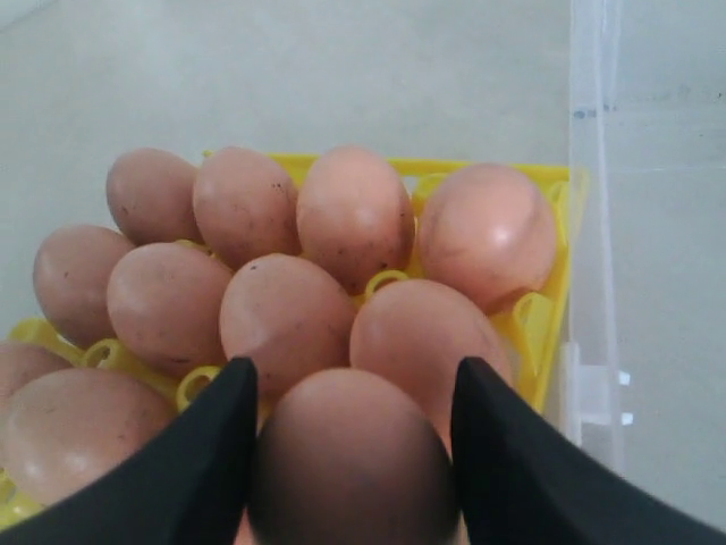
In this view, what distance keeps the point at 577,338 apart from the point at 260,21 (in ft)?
1.287

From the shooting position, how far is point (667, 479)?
16.3 centimetres

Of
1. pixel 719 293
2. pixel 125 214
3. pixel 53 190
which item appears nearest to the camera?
pixel 719 293

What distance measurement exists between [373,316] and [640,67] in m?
0.188

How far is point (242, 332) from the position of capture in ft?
0.535

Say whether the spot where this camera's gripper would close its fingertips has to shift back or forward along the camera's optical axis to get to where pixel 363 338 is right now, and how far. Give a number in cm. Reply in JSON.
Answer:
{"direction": "forward", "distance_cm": 3.1}

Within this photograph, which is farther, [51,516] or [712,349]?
[712,349]

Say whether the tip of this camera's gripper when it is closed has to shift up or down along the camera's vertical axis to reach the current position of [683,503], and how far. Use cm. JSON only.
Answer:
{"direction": "down", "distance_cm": 3.9}

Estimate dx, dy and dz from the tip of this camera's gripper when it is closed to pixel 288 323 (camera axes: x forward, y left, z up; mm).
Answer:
(40, 20, 11)

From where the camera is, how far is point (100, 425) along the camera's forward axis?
15.8cm

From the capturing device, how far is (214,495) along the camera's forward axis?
8.7 cm

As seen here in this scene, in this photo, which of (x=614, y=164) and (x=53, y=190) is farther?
(x=53, y=190)

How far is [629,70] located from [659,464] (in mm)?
174

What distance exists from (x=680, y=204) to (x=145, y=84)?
405 millimetres

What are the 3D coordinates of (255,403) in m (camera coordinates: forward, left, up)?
(0.114, 0.021, -0.031)

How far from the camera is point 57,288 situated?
0.678 ft

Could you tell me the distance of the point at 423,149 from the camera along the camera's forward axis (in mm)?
299

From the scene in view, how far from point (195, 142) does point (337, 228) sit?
0.227m

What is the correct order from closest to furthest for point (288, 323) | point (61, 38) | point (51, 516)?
point (51, 516), point (288, 323), point (61, 38)

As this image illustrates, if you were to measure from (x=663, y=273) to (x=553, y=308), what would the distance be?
6.1 centimetres

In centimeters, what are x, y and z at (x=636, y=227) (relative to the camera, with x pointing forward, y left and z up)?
(22.3, -10.9, 0.9)

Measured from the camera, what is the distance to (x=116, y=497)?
0.070 m

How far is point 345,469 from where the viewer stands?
0.094 metres

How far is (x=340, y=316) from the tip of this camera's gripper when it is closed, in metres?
0.050

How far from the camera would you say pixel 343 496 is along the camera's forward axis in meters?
0.092

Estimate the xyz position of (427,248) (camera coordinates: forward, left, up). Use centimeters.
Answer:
(17.9, -2.1, 0.1)

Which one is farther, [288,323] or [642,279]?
[642,279]
